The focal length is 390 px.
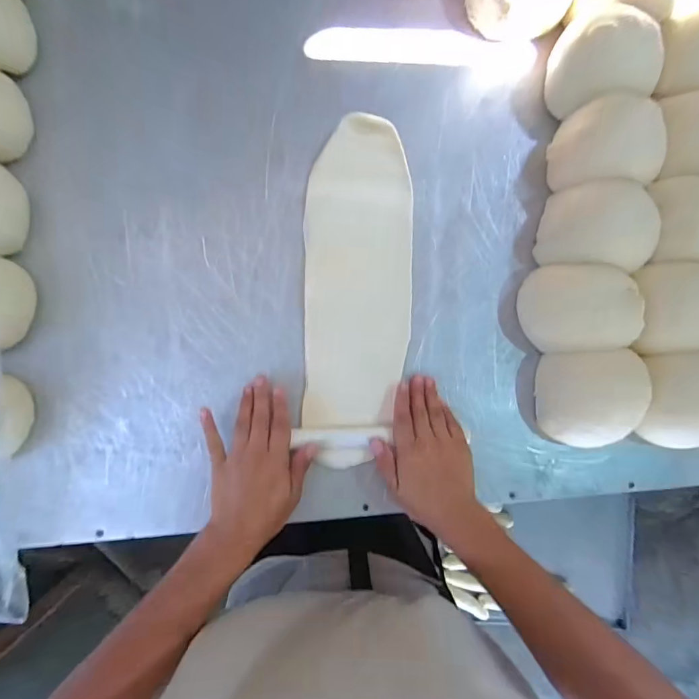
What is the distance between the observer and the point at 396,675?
0.236 meters

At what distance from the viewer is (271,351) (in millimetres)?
440

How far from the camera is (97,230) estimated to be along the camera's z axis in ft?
1.397

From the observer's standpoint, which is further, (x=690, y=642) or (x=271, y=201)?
(x=690, y=642)

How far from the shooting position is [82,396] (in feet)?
1.372

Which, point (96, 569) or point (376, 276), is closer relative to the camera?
point (376, 276)

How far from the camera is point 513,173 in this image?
470mm

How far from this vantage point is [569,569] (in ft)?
4.389

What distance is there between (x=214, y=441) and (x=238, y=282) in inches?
6.85

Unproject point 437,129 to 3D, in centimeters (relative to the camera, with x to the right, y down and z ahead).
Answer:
(10.2, -25.4, 45.9)

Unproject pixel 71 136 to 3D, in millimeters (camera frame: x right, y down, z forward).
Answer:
(-292, -223, 425)

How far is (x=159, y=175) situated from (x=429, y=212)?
303 mm

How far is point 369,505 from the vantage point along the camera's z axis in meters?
0.435

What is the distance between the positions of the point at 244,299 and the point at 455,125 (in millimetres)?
316

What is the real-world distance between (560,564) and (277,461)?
4.690 ft

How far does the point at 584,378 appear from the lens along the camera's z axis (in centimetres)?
43.1

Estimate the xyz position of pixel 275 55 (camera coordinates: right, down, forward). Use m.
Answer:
(-0.085, -0.335, 0.460)

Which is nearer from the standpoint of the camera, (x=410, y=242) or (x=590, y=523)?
(x=410, y=242)

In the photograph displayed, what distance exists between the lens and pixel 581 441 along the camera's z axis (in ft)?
1.427

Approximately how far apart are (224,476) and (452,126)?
1.507 feet

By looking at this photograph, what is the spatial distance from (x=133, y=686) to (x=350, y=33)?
0.650 m

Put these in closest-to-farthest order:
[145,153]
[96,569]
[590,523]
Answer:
[145,153] → [96,569] → [590,523]

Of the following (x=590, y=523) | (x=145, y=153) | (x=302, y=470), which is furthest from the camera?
(x=590, y=523)
